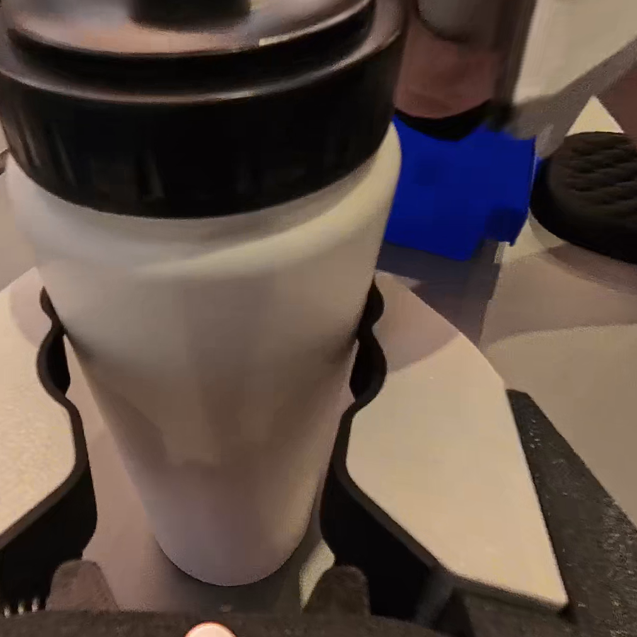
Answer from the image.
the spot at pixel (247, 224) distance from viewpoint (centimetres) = 6.8
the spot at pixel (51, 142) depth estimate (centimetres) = 5.7
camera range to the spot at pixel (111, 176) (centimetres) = 5.9
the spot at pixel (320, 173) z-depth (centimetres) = 6.8
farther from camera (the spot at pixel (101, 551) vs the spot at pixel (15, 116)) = spot at pixel (101, 551)
